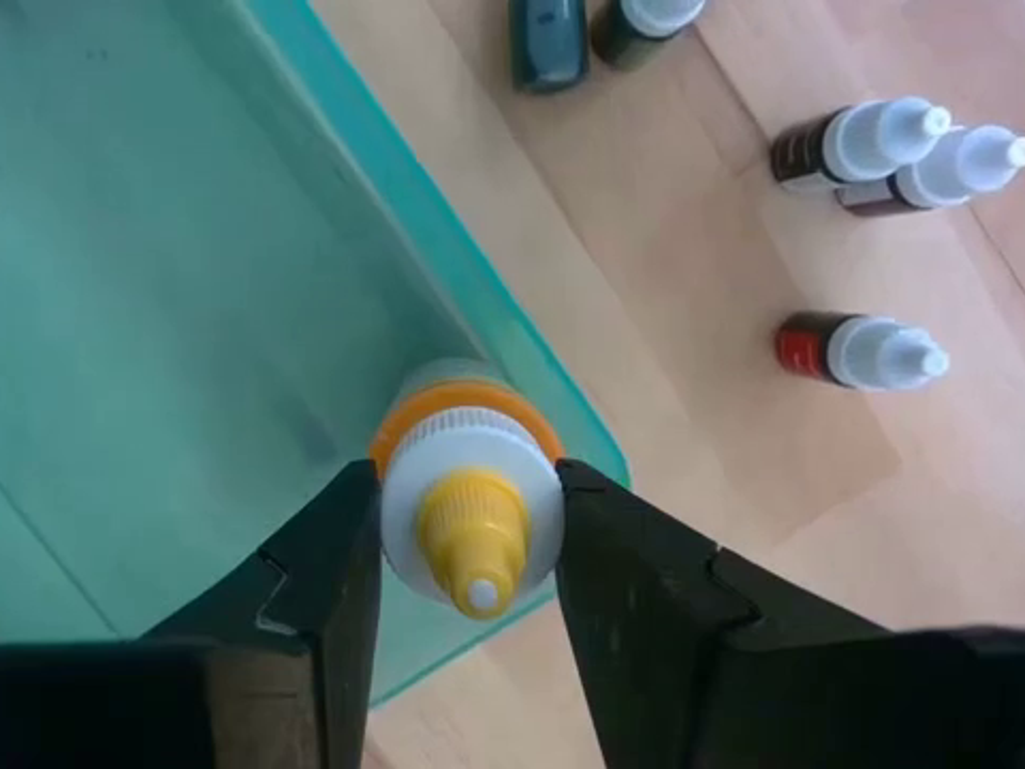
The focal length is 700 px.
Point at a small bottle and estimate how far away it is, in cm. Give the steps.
Location: (846, 148)
Edges: (771, 166), (951, 121)
Size in the image = √((951 - 771)² + (166 - 121)²) = 186 px
Physical size ≈ 4.5 cm
Distance from the camera = focal length · physical size / size in the image = 700 · 4.5 / 186 = 16.9 cm
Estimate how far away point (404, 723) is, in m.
0.209
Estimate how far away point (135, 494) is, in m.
0.199
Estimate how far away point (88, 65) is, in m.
0.183
